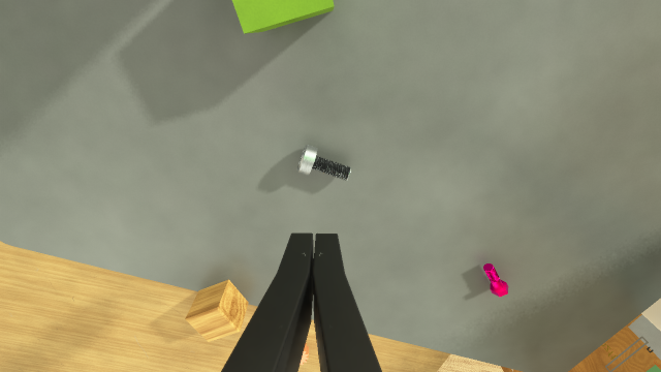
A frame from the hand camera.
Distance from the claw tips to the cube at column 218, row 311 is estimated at 6 in.
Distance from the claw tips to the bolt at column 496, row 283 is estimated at 8 in.
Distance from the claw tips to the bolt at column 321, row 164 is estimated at 3 in.
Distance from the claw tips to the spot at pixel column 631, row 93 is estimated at 9 in.
